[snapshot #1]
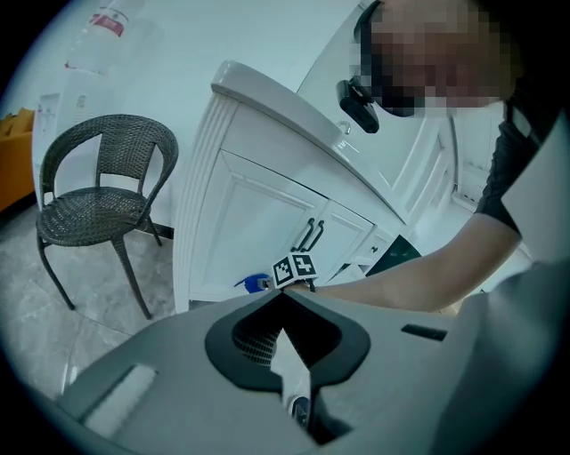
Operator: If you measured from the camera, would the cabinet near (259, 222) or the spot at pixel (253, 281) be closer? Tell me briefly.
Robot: Going with the cabinet near (259, 222).
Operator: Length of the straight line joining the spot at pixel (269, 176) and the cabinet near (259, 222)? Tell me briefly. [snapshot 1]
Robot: Roughly 4.6 inches in a straight line.
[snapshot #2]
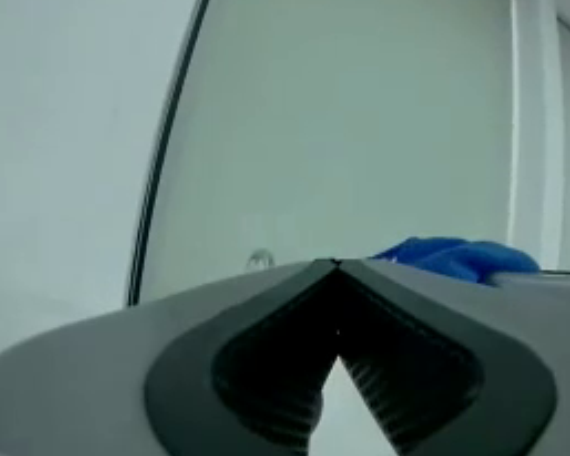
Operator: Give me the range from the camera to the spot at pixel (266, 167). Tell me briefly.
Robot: Its depth is about 40.1 inches.
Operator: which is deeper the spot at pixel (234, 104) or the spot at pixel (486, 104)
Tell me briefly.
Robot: The spot at pixel (486, 104) is more distant.
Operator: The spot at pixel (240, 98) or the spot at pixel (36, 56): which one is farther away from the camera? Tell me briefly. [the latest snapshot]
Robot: The spot at pixel (240, 98), it's more distant.
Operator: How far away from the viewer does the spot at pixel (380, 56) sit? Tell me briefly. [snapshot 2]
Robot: The camera is 42.6 inches from the spot at pixel (380, 56).
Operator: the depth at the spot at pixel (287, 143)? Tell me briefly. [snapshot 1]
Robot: About 9.7 inches from the camera.
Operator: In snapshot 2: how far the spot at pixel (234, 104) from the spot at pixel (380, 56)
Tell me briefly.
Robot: Looks like 23.2 inches.
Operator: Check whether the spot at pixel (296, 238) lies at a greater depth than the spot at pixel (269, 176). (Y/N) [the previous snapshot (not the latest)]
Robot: Y
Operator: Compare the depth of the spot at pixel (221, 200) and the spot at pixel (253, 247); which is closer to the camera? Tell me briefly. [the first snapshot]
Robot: The nearer one is the spot at pixel (221, 200).
